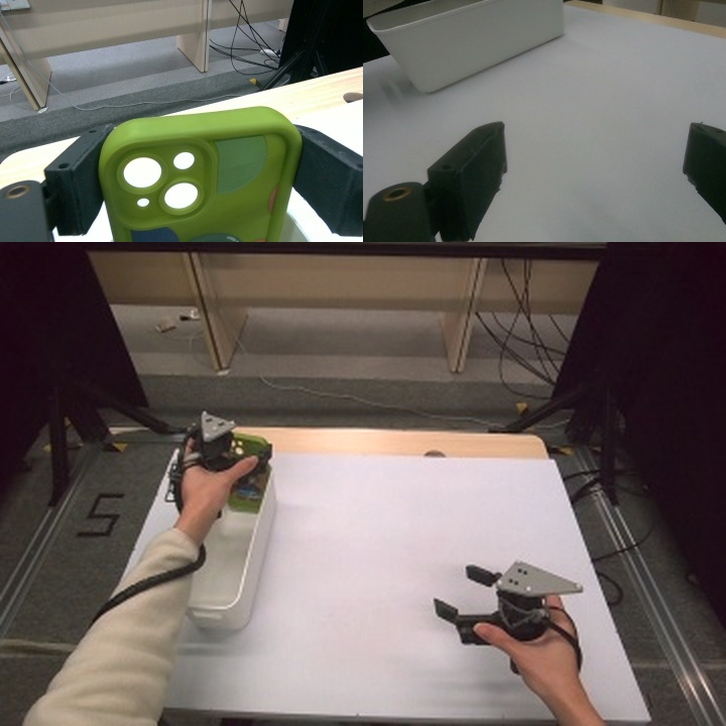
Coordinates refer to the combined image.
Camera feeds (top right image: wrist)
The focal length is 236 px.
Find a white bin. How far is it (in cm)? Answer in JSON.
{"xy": [479, 33], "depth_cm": 33.5}
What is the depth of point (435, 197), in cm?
6.4
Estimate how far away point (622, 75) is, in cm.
31.7
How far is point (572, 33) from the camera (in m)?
0.445
